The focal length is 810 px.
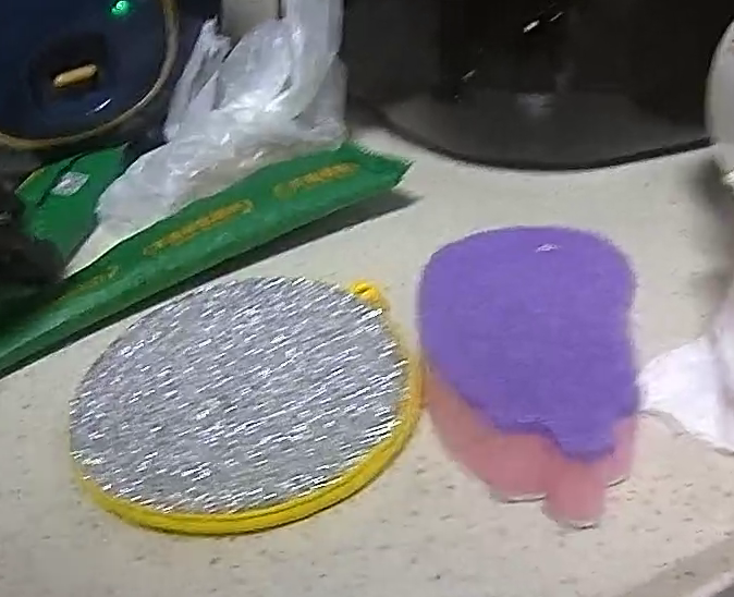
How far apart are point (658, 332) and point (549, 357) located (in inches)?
3.08

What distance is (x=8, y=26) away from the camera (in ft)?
1.151

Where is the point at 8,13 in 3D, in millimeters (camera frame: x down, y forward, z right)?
(-142, 348, -174)

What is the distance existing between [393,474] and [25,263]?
157 millimetres

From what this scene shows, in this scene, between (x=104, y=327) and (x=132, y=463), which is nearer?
(x=132, y=463)

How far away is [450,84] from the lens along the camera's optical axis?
0.366m

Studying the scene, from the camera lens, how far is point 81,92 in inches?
15.07

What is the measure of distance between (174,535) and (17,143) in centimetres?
25.3

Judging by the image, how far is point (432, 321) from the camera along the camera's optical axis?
0.745ft

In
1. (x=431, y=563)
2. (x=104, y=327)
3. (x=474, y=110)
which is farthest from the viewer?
(x=474, y=110)

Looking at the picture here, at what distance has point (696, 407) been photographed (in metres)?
0.232

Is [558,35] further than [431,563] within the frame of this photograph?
Yes

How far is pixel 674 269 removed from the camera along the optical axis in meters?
0.300

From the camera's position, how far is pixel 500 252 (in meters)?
0.250

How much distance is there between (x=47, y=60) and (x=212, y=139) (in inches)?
4.01

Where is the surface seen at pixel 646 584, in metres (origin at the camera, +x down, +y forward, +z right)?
(0.070, 0.184, 0.069)

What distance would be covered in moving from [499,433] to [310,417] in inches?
2.26

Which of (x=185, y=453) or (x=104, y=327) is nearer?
(x=185, y=453)

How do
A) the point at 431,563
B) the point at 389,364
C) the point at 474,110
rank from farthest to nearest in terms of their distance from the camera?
the point at 474,110 > the point at 389,364 > the point at 431,563

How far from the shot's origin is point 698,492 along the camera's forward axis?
207 millimetres

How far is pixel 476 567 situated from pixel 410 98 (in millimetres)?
254

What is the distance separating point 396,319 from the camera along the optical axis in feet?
0.940

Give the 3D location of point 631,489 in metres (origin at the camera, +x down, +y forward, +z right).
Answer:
(0.052, 0.211, 0.073)
